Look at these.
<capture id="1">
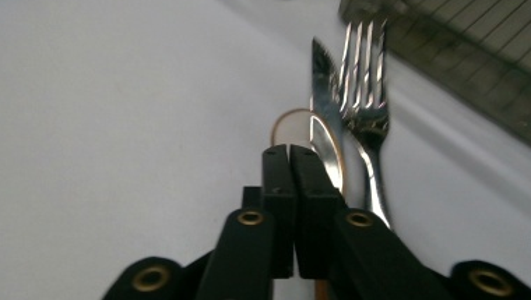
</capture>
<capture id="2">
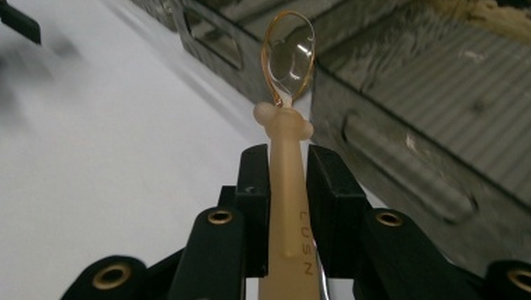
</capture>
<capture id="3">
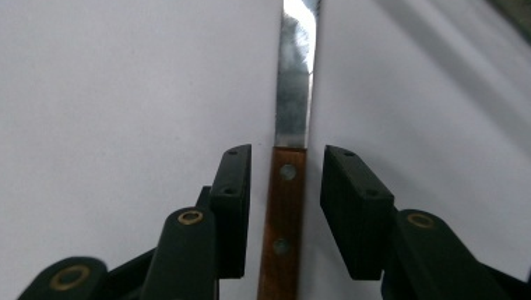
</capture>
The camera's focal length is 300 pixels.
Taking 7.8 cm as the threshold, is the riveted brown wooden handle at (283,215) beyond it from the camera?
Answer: Yes
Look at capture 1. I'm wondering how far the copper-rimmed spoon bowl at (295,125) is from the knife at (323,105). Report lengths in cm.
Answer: 1.8 cm
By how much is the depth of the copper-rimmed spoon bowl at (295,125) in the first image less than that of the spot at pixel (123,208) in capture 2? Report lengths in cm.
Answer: 7.3 cm
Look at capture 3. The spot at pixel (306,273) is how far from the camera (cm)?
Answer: 12.3 cm
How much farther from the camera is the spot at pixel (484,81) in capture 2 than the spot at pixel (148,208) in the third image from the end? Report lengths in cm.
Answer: 13.8 cm
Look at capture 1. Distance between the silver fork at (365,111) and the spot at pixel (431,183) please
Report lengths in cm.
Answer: 4.4 cm
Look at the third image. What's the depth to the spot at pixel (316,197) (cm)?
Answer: 12.4 cm
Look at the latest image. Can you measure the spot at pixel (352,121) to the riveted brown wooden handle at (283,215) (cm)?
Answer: 4.7 cm
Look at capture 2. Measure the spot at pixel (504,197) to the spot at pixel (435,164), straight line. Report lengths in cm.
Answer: 3.1 cm
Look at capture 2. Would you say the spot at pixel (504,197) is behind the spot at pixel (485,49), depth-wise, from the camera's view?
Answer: No
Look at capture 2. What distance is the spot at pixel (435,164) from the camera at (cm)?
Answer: 15.4 cm
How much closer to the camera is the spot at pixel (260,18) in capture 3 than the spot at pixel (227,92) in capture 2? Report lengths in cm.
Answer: 16.0 cm
